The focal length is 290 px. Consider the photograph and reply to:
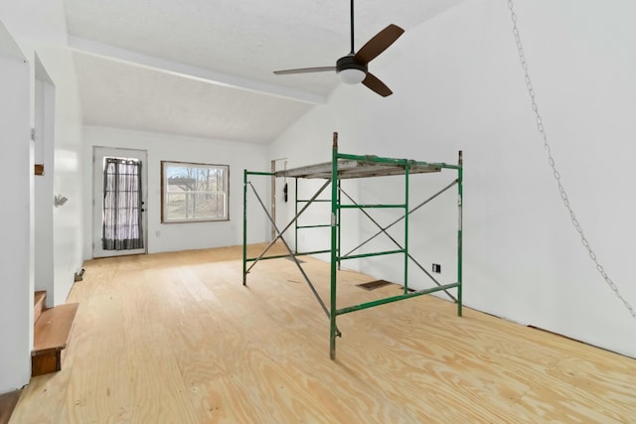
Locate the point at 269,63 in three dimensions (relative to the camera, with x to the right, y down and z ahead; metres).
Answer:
(-0.62, -1.92, 3.73)

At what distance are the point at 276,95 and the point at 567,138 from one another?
357 centimetres

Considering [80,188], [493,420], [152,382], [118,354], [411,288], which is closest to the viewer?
[493,420]

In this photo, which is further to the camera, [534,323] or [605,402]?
[534,323]

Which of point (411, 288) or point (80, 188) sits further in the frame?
point (80, 188)

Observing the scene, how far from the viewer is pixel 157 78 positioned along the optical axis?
3.88 m

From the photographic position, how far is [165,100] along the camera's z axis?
4406mm

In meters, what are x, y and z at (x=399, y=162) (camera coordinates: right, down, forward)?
(0.61, -0.37, 2.14)

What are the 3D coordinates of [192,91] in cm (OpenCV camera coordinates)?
(-185, -177, 427)

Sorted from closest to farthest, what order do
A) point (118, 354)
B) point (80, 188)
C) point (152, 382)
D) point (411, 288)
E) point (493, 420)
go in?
point (493, 420) < point (152, 382) < point (118, 354) < point (411, 288) < point (80, 188)

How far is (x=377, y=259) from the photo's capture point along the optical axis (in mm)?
3812

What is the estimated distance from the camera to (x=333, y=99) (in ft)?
14.9

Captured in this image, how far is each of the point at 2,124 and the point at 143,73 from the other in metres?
2.75

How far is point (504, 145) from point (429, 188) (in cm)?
80

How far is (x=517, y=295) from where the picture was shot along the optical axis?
2.45 m

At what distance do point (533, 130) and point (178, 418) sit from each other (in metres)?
3.01

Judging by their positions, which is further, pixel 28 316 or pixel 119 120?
pixel 119 120

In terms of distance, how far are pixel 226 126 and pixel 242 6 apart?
2966mm

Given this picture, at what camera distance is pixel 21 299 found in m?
1.52

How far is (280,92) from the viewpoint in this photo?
441 cm

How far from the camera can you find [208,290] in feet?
10.7

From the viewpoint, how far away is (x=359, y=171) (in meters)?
2.79

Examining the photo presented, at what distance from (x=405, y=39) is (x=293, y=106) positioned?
89.0 inches
